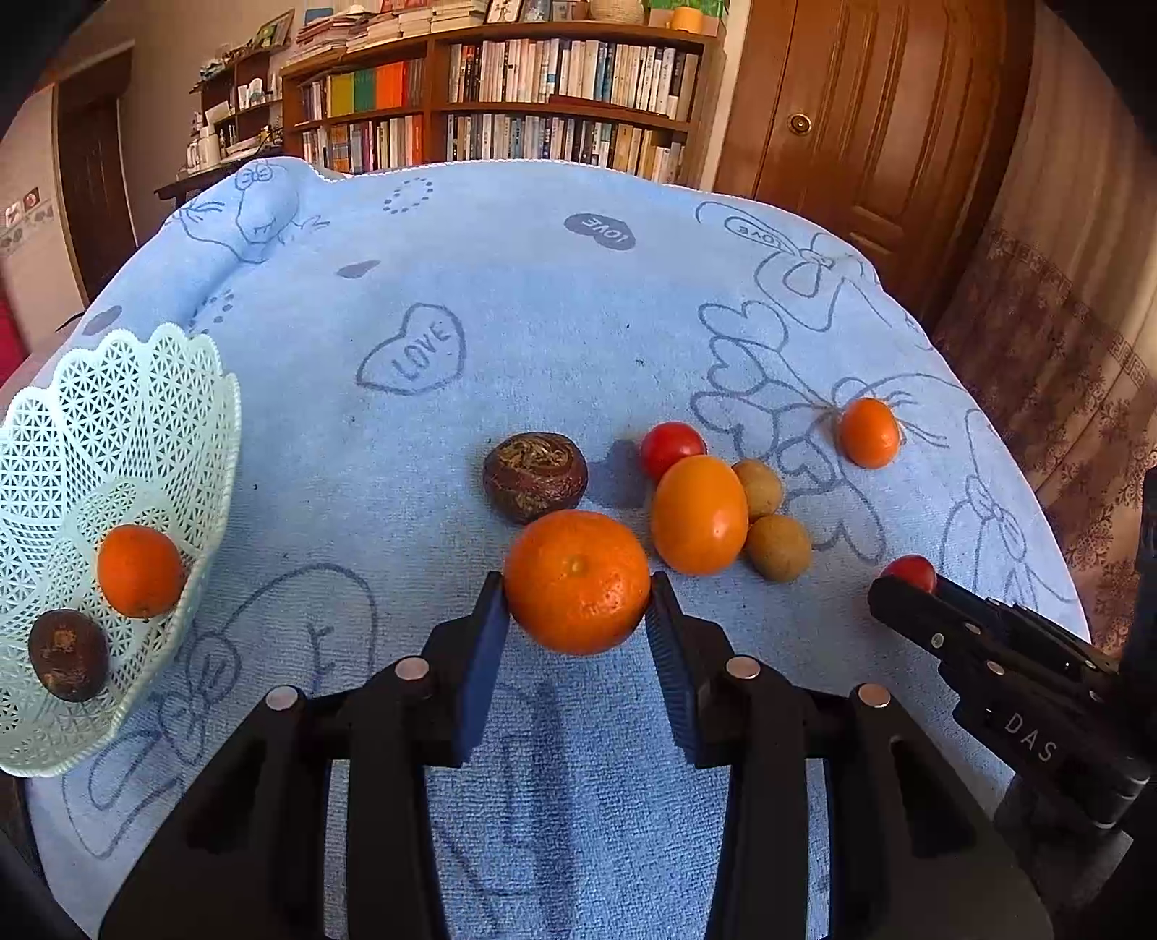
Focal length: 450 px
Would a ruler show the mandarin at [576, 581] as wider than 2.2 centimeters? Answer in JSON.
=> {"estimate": true}
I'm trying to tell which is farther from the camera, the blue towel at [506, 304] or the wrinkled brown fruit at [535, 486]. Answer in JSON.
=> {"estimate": "blue towel"}
